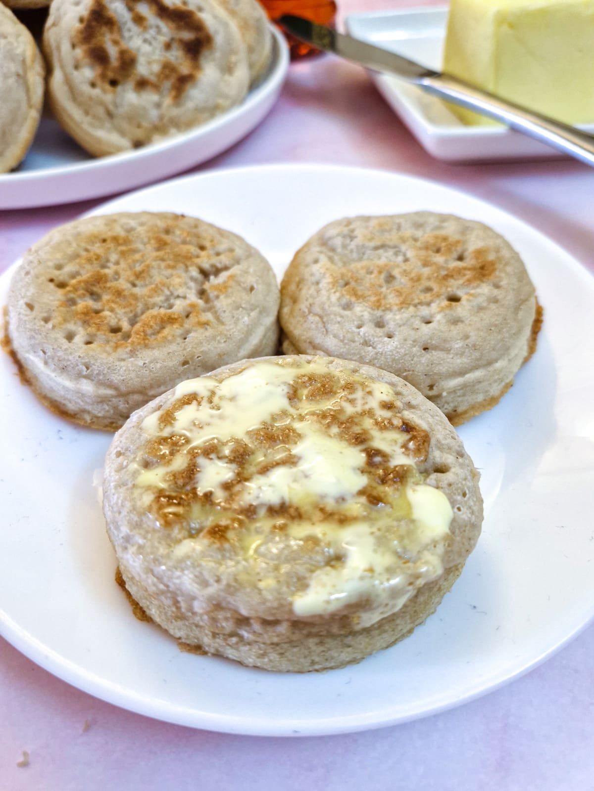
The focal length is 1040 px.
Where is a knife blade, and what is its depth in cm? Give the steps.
Pixel: (353, 49)
Edges: (279, 21), (435, 74)
Size in pixels = sqrt((435 - 279)**2 + (74 - 21)**2) = 165 px
True size ~ 7.5 cm
Depth = focal length * true size / size in pixels = 1040 * 7.5 / 165 = 47.3 cm
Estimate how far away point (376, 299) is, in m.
0.313
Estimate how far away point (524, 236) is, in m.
0.362
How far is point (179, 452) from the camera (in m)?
0.261
